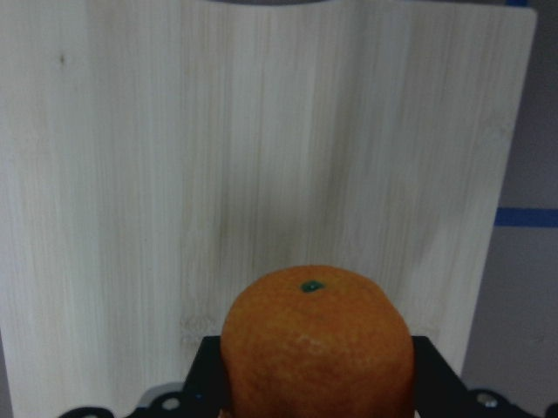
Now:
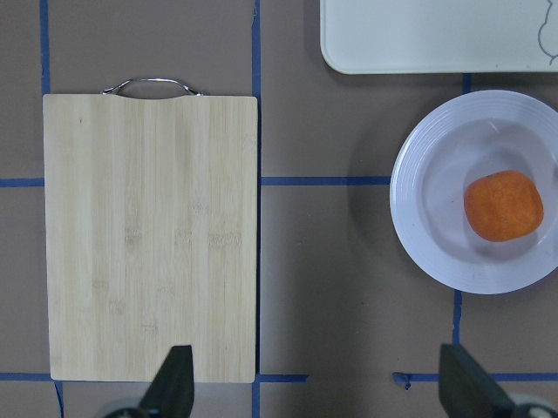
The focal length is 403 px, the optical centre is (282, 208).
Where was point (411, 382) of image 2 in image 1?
out of view
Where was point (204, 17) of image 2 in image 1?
out of view
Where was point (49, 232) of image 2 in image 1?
out of view
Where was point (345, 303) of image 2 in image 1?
out of view
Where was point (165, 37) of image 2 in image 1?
out of view
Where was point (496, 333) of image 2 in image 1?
out of view
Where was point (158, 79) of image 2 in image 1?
out of view
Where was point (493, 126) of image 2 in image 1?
out of view
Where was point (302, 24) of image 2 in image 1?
out of view
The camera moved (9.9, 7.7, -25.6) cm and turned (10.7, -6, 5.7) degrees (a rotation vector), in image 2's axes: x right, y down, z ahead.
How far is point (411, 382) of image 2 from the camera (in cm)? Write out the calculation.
Match in image 1: out of view, so can't triangulate
Estimated depth: about 48.6 cm
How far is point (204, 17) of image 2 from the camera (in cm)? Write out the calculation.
Match in image 1: out of view, so can't triangulate
Estimated depth: about 45.1 cm
